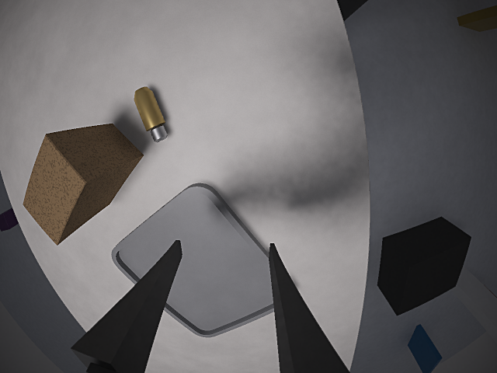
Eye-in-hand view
[request] Looking at this photo, what's the depth of the plug located at (150,113)? Roughly is fine.
[reply] Approx. 18 cm
[request] Pixel (315,37) from the box located at (78,176), distance? Roughly is fine.
[reply] Approx. 23 cm
[request] Let me know the depth of the box located at (78,176). Roughly is fine.
[reply] Approx. 12 cm
[request] Tell me how far into the scene pixel (333,209) sits, measured from the camera. Roughly is fine.
[reply] Approx. 23 cm
[request] Is it the case that pixel (315,37) lies farther from the camera than the tray located at (209,265)? Yes or no?
[reply] No
[request] Which one is closer to the lens, pixel (277,15) or pixel (449,123), in this image?
[reply] Pixel (277,15)
